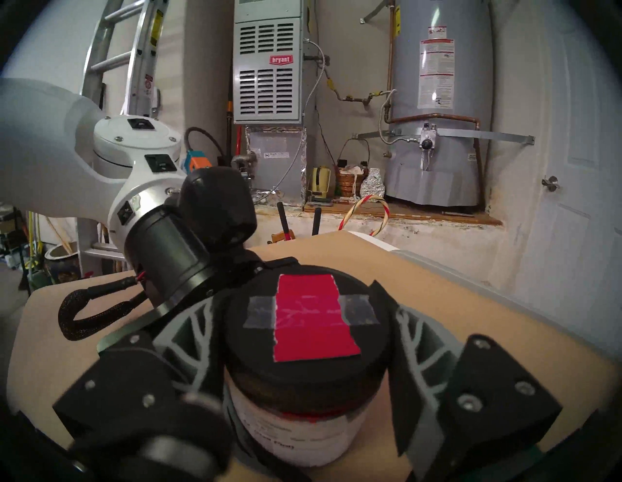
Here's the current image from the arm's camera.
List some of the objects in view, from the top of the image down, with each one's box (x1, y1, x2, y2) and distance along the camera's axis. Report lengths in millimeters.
1. gray water heater: [385, 0, 493, 206], 1078 mm
2. aluminum ladder: [77, 0, 168, 276], 847 mm
3. foil wrapped object: [245, 126, 309, 206], 1394 mm
4. foil wrapped object: [360, 168, 385, 198], 1496 mm
5. wicker basket: [335, 168, 369, 198], 1509 mm

